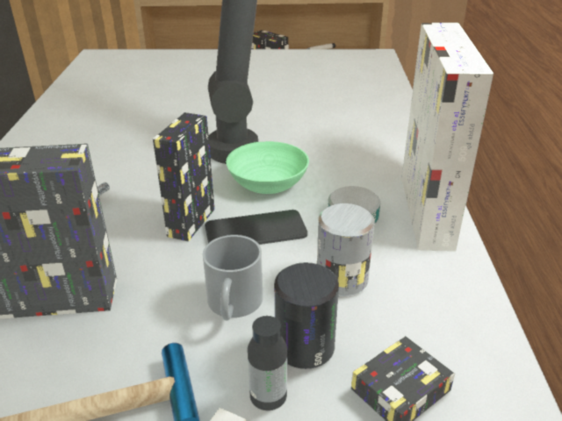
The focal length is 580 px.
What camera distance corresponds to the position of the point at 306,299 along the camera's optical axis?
0.628 meters

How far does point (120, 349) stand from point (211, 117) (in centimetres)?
67.7

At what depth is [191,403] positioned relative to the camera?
61.9 cm

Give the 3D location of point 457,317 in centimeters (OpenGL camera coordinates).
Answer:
(23.2, -14.2, -75.7)

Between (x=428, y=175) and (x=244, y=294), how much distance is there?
0.310 meters

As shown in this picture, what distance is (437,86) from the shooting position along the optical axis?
30.27 inches

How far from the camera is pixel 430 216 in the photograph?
84.0 centimetres

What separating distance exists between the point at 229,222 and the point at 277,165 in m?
0.193

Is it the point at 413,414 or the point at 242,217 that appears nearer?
the point at 413,414

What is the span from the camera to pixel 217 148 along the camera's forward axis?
108.7cm

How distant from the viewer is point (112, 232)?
0.919 m

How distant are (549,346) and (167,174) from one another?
77.8cm

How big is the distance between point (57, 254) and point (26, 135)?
598 mm

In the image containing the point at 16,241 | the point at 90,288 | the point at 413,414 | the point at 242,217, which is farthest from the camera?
the point at 242,217

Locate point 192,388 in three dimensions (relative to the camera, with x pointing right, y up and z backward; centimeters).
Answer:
(-9.9, -20.1, -64.7)

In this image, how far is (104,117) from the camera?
128.1cm

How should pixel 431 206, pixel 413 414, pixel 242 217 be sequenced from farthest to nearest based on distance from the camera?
pixel 242 217, pixel 431 206, pixel 413 414

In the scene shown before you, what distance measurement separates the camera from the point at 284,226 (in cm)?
91.6

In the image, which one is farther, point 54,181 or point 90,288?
point 90,288

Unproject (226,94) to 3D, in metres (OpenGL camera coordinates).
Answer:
(-0.096, 0.207, -1.026)

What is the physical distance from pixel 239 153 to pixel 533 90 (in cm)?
60.8

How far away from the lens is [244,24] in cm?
97.6
